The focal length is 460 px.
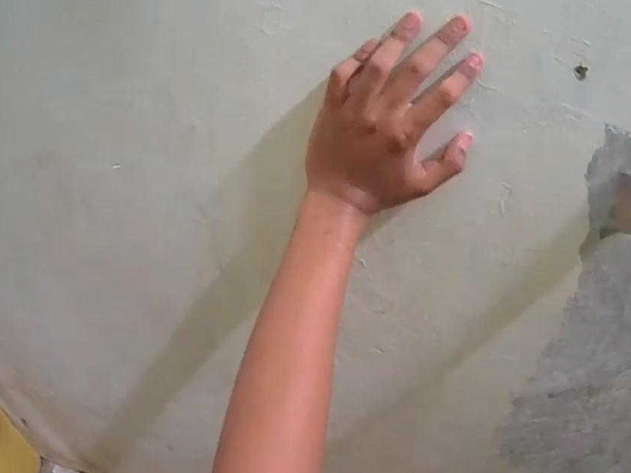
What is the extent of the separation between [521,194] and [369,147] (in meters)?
0.139

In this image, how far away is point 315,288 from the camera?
29.7 cm

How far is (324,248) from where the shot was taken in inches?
12.51

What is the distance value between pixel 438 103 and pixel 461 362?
29.8 cm

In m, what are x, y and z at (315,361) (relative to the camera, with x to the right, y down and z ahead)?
(-0.003, 0.073, 0.268)

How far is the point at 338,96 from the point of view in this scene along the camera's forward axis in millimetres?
317

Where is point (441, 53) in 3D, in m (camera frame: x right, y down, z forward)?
(0.081, -0.127, 0.293)

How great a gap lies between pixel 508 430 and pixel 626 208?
0.352 metres

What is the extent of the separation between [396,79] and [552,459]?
23.23 inches

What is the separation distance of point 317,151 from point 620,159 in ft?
0.806

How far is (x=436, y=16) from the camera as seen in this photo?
0.295 m

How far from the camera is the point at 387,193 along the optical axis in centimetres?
33.9

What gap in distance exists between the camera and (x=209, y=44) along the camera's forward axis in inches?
13.41

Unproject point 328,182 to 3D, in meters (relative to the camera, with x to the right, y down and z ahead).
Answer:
(0.010, -0.040, 0.350)

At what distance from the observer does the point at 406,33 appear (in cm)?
29.5

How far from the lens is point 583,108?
0.301m

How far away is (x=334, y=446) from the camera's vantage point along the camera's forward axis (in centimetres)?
59.3
